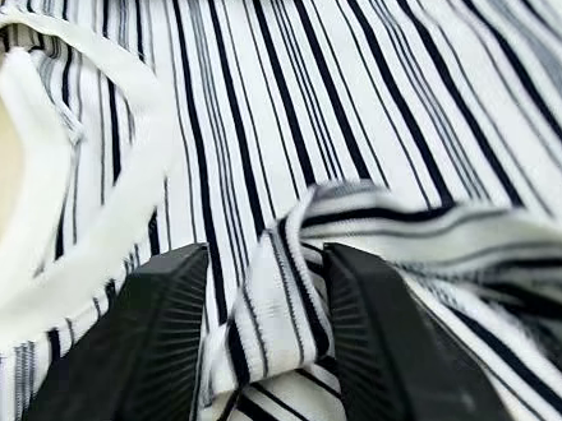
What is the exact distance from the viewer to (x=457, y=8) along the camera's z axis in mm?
144

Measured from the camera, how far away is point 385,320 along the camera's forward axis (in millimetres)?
62

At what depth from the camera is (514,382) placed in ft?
0.255

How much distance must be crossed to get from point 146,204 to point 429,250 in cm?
9.6

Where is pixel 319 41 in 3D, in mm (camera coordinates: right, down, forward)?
(15, -65, 153)

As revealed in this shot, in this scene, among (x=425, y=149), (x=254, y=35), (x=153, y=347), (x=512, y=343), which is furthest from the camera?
(x=254, y=35)

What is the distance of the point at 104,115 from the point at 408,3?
0.427 feet

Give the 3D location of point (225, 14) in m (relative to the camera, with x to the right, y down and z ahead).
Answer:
(-0.024, -0.086, 0.175)

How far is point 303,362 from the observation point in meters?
0.086

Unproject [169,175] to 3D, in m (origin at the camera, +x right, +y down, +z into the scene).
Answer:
(-0.041, -0.013, 0.144)

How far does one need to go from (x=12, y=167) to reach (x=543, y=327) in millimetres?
206

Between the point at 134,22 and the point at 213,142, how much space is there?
0.298ft

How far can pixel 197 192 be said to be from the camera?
136 millimetres

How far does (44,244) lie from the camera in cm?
14.2

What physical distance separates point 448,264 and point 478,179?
1.09 inches

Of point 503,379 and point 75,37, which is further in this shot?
point 75,37

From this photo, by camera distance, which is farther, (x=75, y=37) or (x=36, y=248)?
(x=75, y=37)

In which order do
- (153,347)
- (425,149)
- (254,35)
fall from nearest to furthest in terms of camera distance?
(153,347) → (425,149) → (254,35)

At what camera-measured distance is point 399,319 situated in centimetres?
6.3

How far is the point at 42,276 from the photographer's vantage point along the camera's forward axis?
134 mm

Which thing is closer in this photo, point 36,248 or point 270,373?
point 270,373

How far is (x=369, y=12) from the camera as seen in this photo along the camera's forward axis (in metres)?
0.153

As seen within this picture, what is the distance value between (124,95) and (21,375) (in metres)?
0.114
